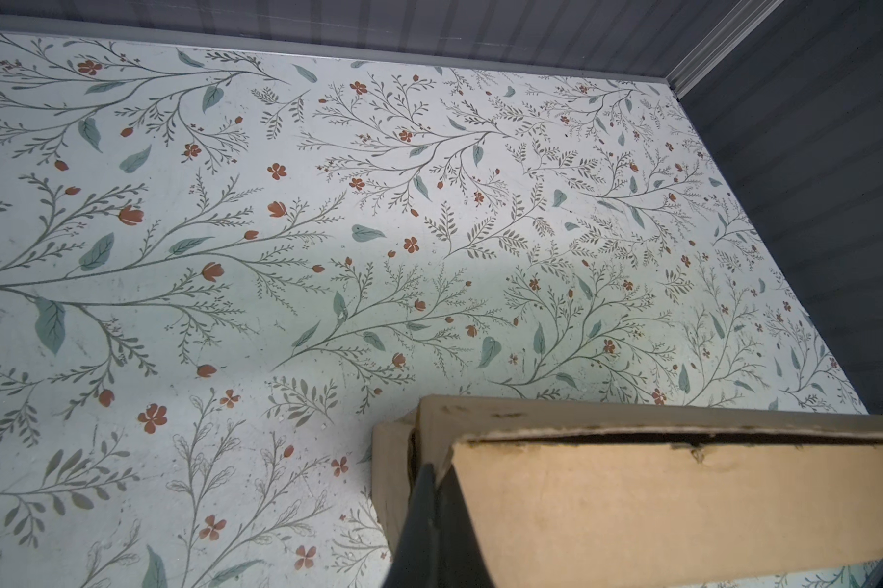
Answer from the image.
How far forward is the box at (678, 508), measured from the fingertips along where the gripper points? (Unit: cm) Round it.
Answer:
The axial distance from the jaws to the box at (678, 508) is 2 cm.
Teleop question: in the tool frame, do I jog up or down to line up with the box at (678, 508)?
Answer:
In the tool frame, the vertical direction toward the box at (678, 508) is down.
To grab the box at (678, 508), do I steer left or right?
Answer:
For alignment with the box at (678, 508), the direction of travel is right.
